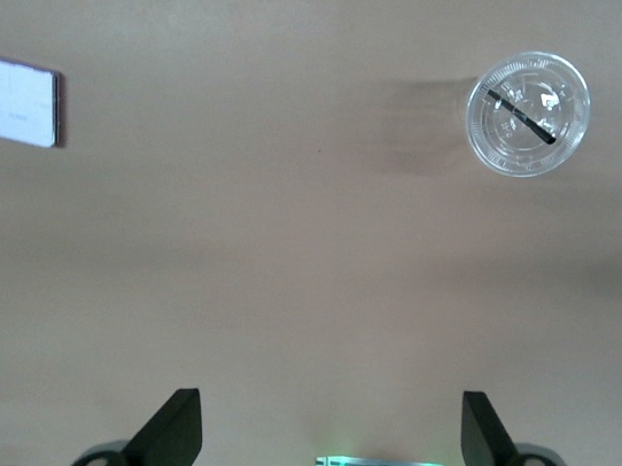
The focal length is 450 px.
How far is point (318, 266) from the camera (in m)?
0.563
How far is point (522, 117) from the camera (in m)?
0.356
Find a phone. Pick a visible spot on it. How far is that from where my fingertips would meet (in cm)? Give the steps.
Where the fingertips would meet: pixel (336, 402), depth ≈ 16.4 cm
Phone: pixel (26, 90), depth ≈ 48.6 cm
Forward = object depth − fingertip depth = 48.6 − 16.4 = 32.2 cm
Right of the fingertips ≈ -36.3 cm
Down from the fingertips ≈ -22.6 cm
Straight-line distance = √(forward² + right² + down²) = √(32.2² + (-36.3)² + (-22.6)²) = 53.5 cm
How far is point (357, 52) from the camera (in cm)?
47.2
